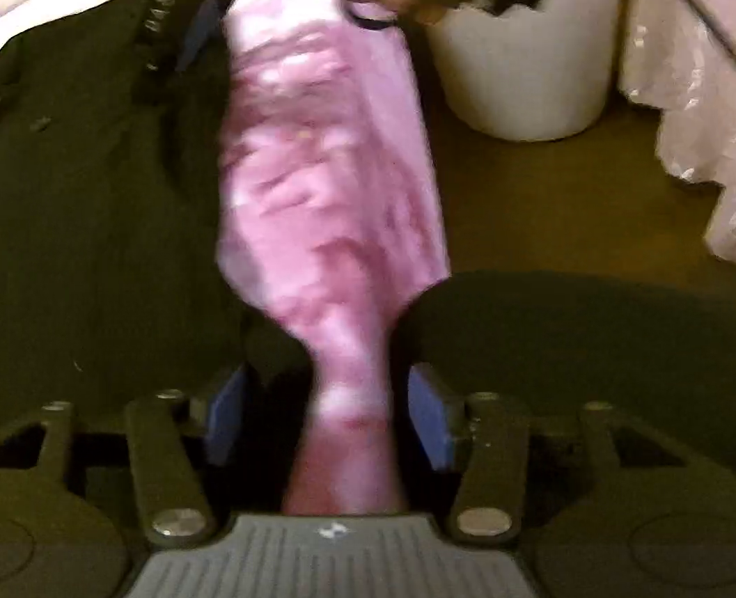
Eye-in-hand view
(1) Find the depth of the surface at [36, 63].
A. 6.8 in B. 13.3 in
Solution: B
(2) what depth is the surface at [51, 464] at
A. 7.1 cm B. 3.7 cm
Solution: A
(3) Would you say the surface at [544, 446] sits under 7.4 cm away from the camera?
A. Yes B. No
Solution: B
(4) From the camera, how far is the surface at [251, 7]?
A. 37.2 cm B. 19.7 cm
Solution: A
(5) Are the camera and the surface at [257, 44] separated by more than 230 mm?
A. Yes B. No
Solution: A
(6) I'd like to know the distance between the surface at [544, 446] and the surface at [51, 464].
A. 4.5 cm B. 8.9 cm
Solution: B
